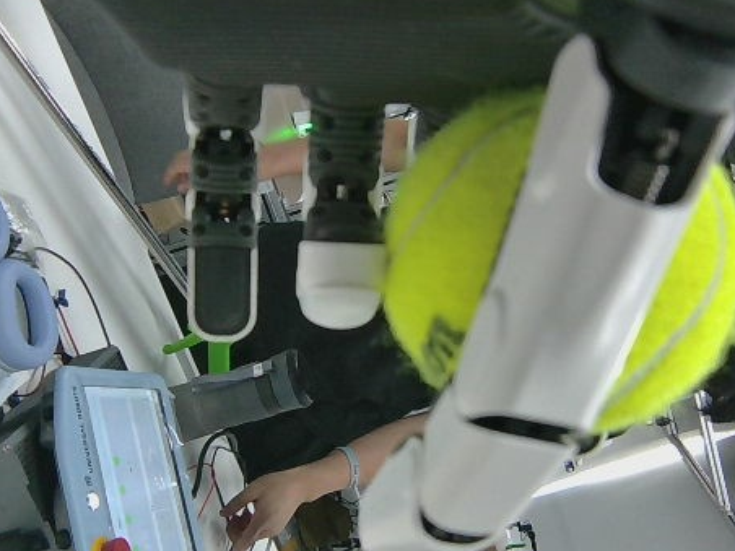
[request] What depth does the camera see the spot at pixel [332, 257] at?
[reply] 6.4 inches
[request] Which lies at a shorter distance from the camera: the spot at pixel [225, 117] or the spot at pixel [410, 77]?
[reply] The spot at pixel [410, 77]
[request] Tell me the distance from the viewpoint to the spot at pixel [724, 21].
[reply] 2.6 inches
[request] What's the camera depth reading for the spot at pixel [173, 496]?
[reply] 32.4 inches
[request] does the spot at pixel [400, 98] sit further than 3 inches away from the lens
Answer yes or no.
[reply] Yes
[request] Camera distance of the spot at pixel [506, 345]?
[reply] 3.5 inches
[request] how far the spot at pixel [506, 345] from the spot at pixel [724, 21]
[reply] 1.6 inches
